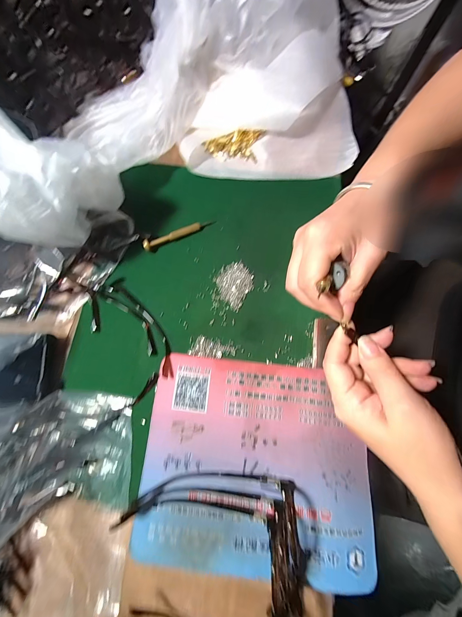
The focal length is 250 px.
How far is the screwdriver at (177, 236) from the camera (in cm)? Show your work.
Edges: (142, 245), (212, 223)
True size across the view ≈ 9.4 cm
Size in the image = sqrt((212 - 142)^2 + (245 - 223)^2) = 73 px
Depth = focal length * true size / size in the image = 250 * 9.4 / 73 = 32.2 cm
